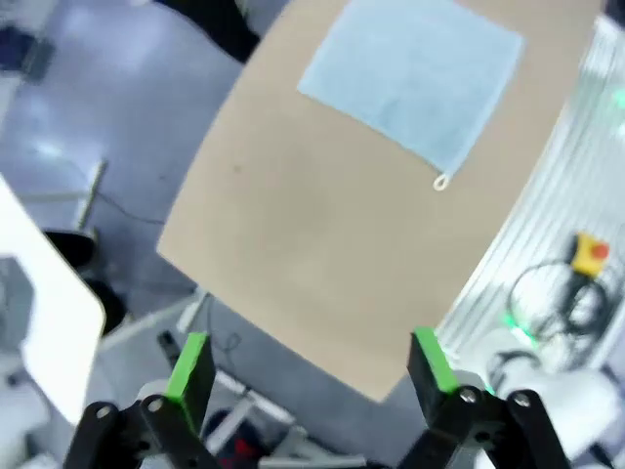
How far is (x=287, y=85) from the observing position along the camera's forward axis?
657 mm

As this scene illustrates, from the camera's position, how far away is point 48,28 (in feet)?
6.515

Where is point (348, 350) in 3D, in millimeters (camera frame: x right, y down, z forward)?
(73, 215, 679)

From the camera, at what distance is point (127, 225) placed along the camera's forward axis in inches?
73.54

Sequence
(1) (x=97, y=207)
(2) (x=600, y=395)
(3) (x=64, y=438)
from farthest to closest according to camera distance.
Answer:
(3) (x=64, y=438)
(1) (x=97, y=207)
(2) (x=600, y=395)

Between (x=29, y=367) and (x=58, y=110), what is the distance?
1868 mm

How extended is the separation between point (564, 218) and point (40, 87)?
3272 mm

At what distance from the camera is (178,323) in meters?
1.850

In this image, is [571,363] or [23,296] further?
[23,296]

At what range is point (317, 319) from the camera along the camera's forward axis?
0.688 m

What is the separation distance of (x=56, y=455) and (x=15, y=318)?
10.475 ft

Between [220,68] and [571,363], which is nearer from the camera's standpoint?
[571,363]

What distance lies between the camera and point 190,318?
5.867 feet

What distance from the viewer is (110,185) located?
1875 millimetres

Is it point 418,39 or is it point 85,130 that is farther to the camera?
point 85,130

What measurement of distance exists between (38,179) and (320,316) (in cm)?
257.3

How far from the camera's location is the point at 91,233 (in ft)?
6.286

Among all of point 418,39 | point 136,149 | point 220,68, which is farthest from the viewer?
point 136,149

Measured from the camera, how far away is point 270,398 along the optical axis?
5.790 feet

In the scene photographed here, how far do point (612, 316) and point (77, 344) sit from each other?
1.501 meters

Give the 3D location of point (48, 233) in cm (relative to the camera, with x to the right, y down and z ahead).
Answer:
(-145.9, -4.9, 158.8)

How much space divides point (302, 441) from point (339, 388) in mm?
380

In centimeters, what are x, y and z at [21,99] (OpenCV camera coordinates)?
(-247.7, -122.1, 211.5)
